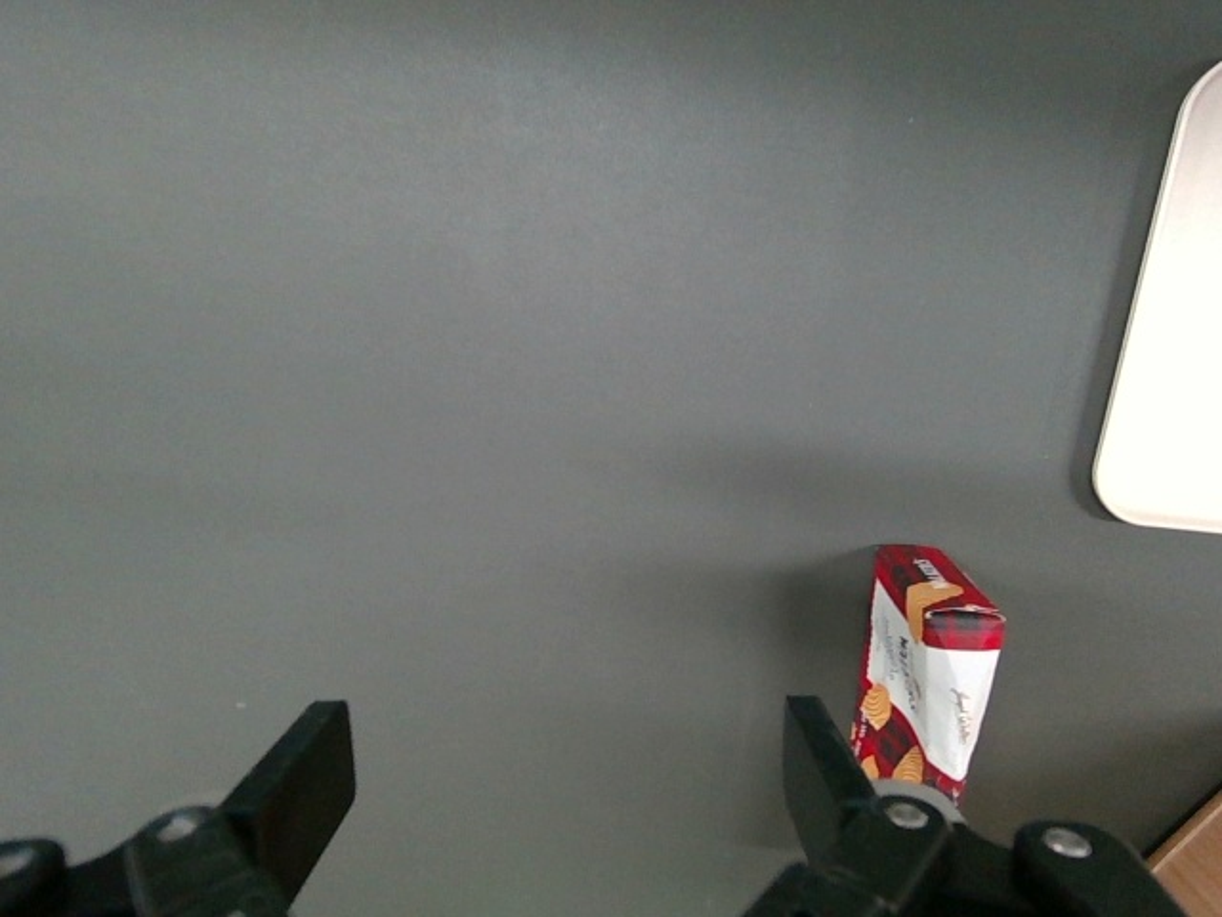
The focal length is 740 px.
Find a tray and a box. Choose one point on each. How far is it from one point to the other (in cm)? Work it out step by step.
Tray: at (1177, 342), depth ≈ 43.4 cm
Box: at (925, 671), depth ≈ 40.1 cm
Difference in the image plane ≈ 24.6 cm
Depth difference = 43.4 − 40.1 = 3.3 cm
Straight-line distance = √(difference in the image plane² + depth difference²) = √(24.6² + 3.3²) = 24.8 cm
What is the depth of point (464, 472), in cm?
50.2
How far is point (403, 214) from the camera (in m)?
0.465
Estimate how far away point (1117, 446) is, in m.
0.451
